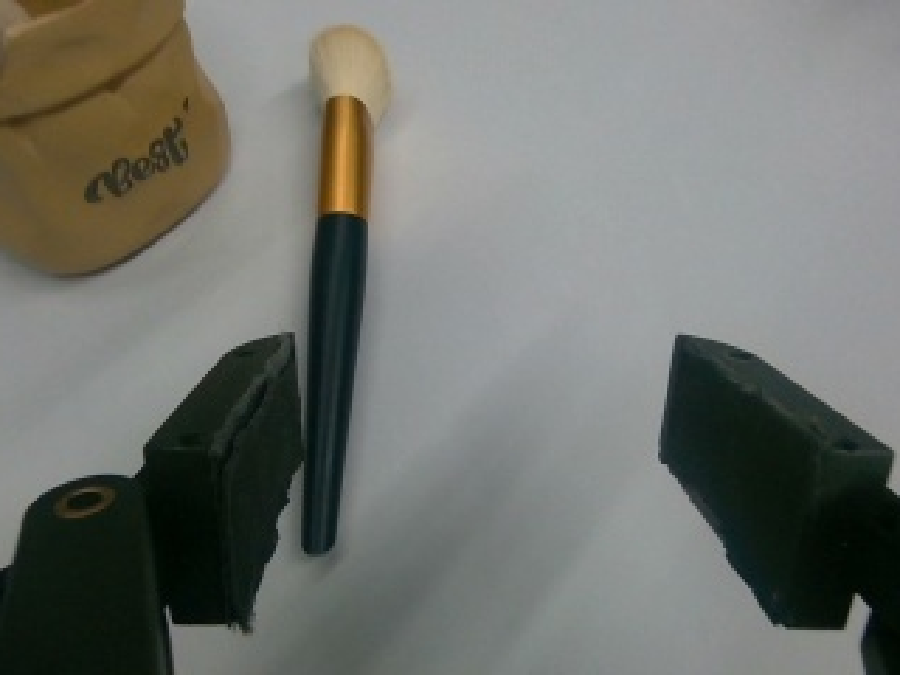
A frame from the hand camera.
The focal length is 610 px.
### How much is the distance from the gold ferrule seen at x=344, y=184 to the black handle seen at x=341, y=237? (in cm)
2.0 centimeters

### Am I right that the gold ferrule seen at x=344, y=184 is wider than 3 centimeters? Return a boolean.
False

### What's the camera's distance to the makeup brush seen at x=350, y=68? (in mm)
212 millimeters

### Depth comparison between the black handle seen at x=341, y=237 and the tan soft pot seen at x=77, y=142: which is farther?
The black handle

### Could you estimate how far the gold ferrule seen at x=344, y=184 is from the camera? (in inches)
7.6 inches

